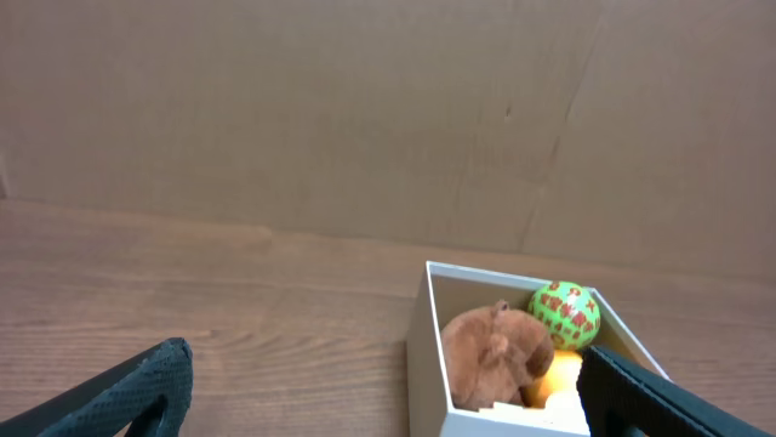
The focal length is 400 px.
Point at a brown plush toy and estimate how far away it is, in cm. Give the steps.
Location: (497, 344)
Edges: (491, 308), (506, 401)
Size in pixels = sqrt((506 - 491)^2 + (401 - 308)^2) = 94 px
True size ≈ 7.8 cm
Distance = focal length * true size / size in pixels = 400 * 7.8 / 94 = 33.2 cm
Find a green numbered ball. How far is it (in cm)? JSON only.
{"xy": [564, 307], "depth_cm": 36.2}
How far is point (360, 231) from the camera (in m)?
0.66
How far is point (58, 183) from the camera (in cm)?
57.1
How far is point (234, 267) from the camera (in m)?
0.51
